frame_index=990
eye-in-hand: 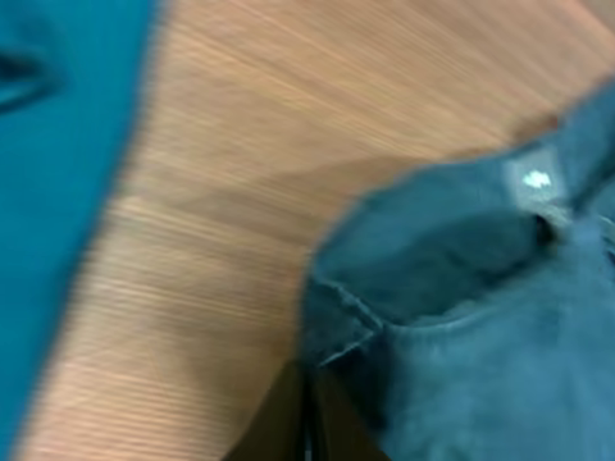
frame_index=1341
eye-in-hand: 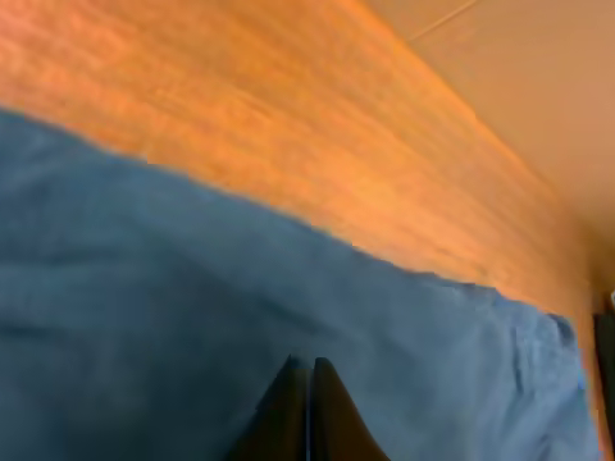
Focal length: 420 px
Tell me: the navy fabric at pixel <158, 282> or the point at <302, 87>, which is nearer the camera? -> navy fabric at pixel <158, 282>
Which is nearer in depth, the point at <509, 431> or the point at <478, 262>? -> point at <509, 431>
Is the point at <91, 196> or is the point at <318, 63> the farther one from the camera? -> point at <318, 63>
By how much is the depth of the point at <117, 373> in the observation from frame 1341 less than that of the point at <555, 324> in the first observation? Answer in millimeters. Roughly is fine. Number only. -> 78
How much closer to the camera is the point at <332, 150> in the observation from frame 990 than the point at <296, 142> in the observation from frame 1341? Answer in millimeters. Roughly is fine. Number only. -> 52
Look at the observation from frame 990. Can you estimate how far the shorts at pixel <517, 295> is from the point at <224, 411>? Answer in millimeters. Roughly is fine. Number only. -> 153
